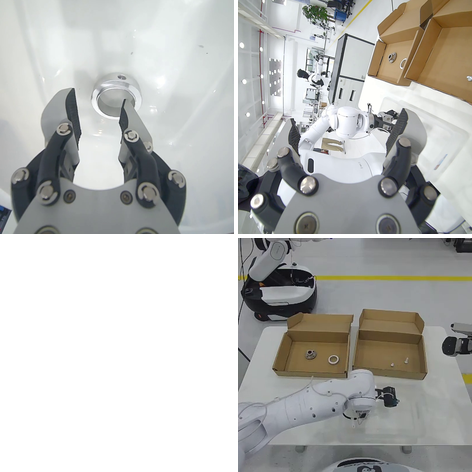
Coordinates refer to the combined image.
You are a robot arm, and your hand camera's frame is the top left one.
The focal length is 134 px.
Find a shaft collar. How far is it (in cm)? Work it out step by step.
Position in the image: (116, 94)
Endpoints: (92, 105), (138, 85)
Span in the image = √((138 - 92)² + (105 - 85)²) = 50 px
Actual span ≈ 5.0 cm
Depth = focal length · actual span / span in the image = 134 · 5.0 / 50 = 13.4 cm
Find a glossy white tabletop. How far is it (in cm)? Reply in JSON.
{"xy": [161, 9], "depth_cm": 9.1}
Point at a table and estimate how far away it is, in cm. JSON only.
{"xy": [119, 9], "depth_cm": 9.5}
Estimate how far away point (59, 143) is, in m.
0.079
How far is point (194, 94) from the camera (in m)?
0.129
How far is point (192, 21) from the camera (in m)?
0.092
